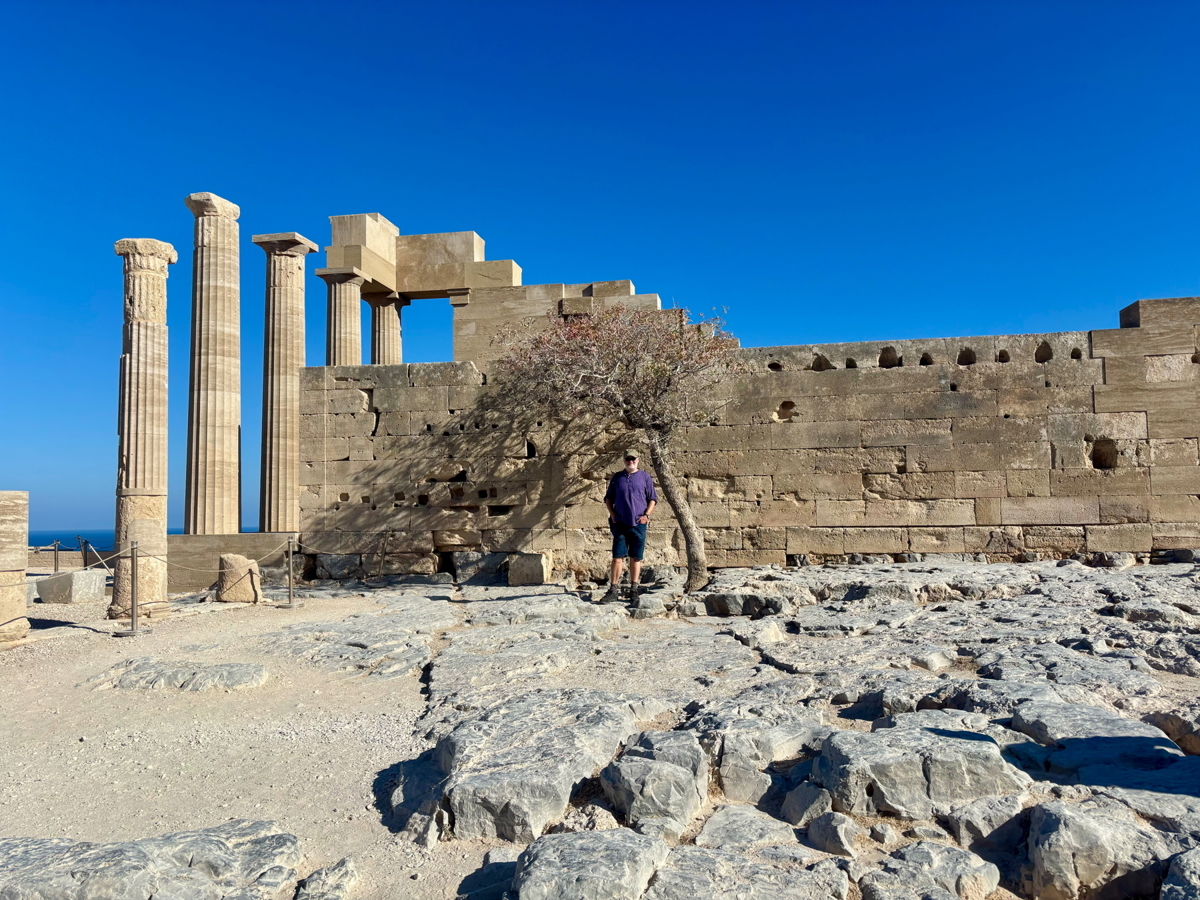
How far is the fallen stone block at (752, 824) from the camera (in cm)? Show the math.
Edges: (695, 837), (797, 841)
Real size ~ 39.6 cm
Size in the image = sqrt((797 - 695)**2 + (841 - 837)**2) = 102 px
Focal length ~ 840 px
Depth = focal length * real size / size in the image = 840 * 39.6 / 102 = 326.1 cm
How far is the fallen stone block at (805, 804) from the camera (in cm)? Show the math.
Edges: (780, 817), (828, 790)
Real size ~ 21.9 cm
Size in the image = sqrt((828 - 780)**2 + (817 - 790)**2) = 55 px
Depth = focal length * real size / size in the image = 840 * 21.9 / 55 = 334.5 cm
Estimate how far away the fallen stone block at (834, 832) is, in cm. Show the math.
Edges: (810, 822), (861, 832)
Real size ~ 19.2 cm
Size in the image = sqrt((861 - 810)**2 + (832 - 822)**2) = 52 px
Depth = focal length * real size / size in the image = 840 * 19.2 / 52 = 310.2 cm
